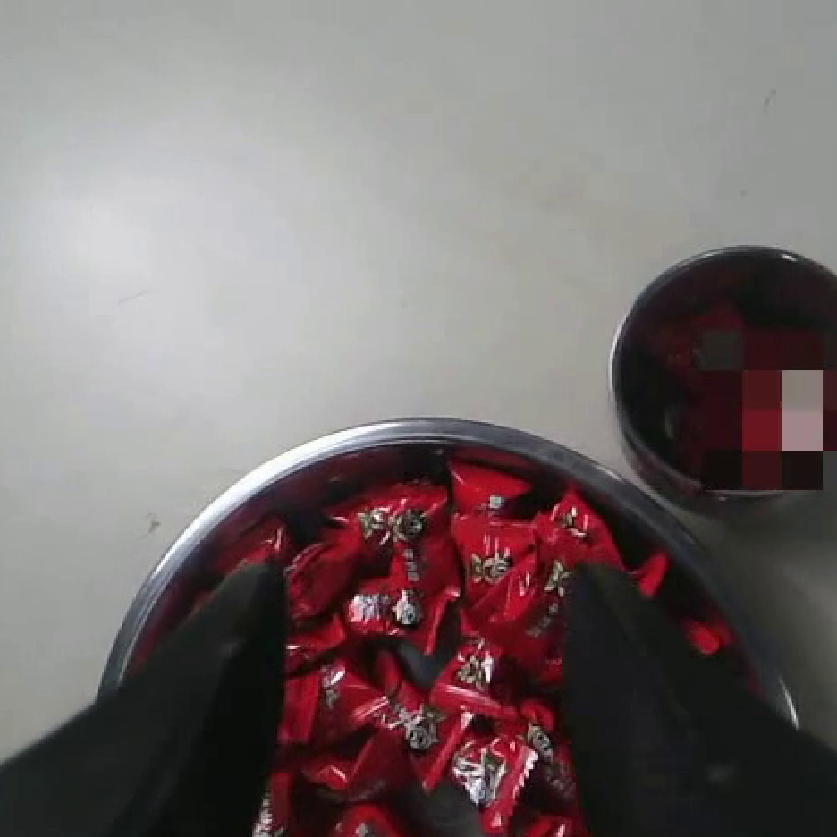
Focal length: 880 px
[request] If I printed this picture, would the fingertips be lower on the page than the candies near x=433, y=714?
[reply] no
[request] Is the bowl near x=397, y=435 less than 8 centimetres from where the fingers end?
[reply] no
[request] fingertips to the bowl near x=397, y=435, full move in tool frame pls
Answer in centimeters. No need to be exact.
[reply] left 1 centimetre, then down 4 centimetres, then forward 17 centimetres
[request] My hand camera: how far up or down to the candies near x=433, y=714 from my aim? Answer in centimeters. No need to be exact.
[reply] down 13 centimetres
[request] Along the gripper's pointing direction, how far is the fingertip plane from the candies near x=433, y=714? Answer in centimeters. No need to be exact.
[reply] 14 centimetres
